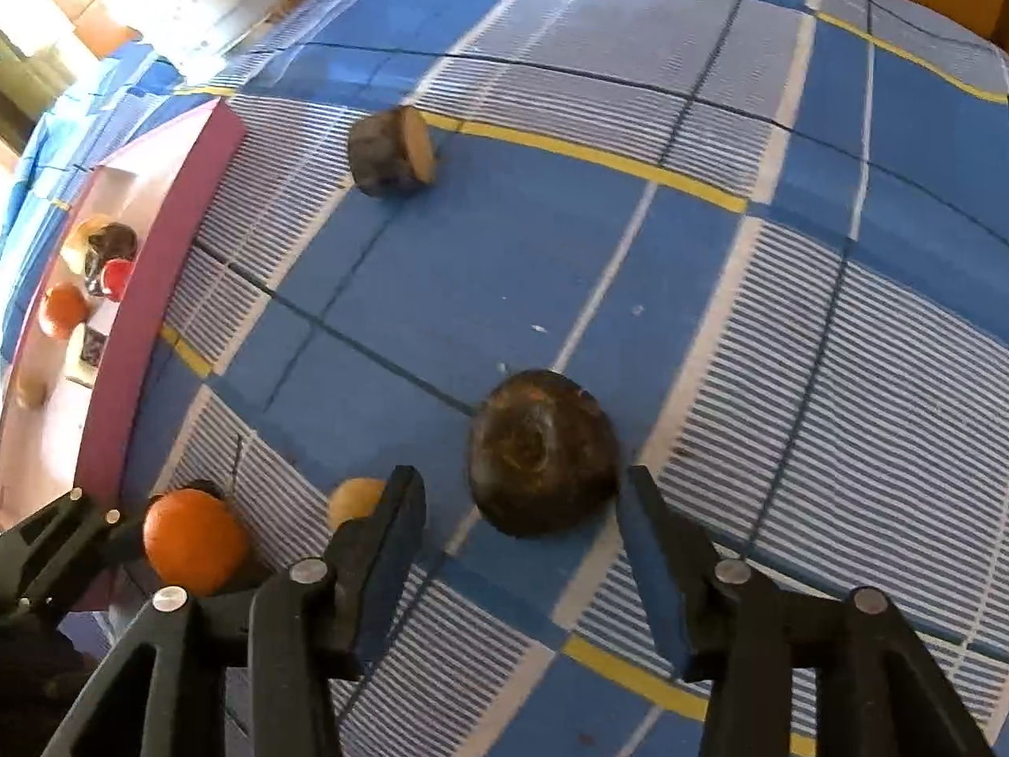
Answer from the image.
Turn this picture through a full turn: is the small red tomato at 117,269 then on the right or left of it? left
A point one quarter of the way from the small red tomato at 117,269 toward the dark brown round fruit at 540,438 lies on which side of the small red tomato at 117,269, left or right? right
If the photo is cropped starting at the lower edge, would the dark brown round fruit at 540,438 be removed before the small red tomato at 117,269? yes
